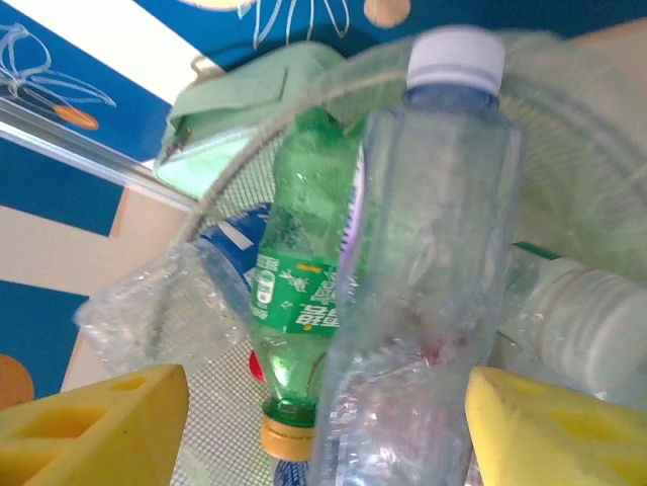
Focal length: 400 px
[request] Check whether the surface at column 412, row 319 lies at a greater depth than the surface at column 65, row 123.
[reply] nope
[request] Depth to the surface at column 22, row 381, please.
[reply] Looking through the camera, the surface at column 22, row 381 is about 61.2 centimeters away.
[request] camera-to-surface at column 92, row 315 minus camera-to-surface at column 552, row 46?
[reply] Measured from the camera, the surface at column 92, row 315 sits behind the surface at column 552, row 46 by 5.8 centimeters.
